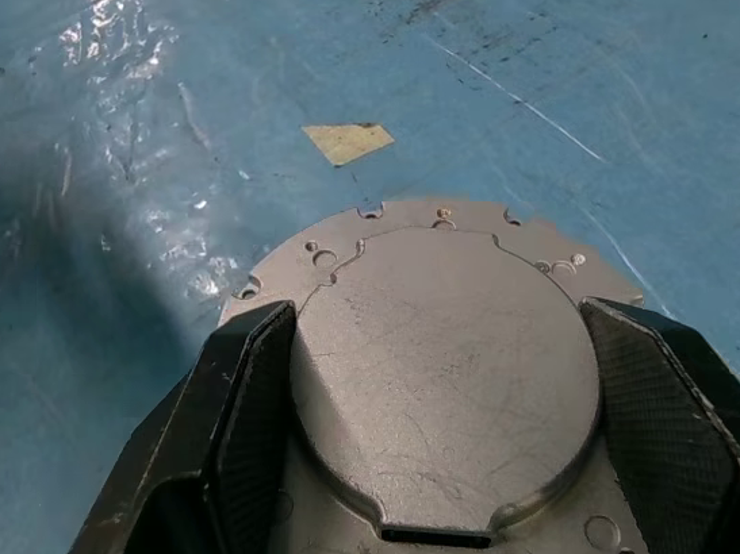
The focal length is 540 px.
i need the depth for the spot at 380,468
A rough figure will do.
Approx. 8 cm.
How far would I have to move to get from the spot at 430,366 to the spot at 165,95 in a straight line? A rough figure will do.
Approx. 21 cm.
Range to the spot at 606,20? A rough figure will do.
Approx. 21 cm.
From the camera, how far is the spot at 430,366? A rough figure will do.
Approx. 9 cm.
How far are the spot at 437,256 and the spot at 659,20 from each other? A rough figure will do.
Approx. 17 cm.
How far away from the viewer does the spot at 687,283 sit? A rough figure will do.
Approx. 14 cm.
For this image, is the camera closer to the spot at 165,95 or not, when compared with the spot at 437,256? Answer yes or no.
No.
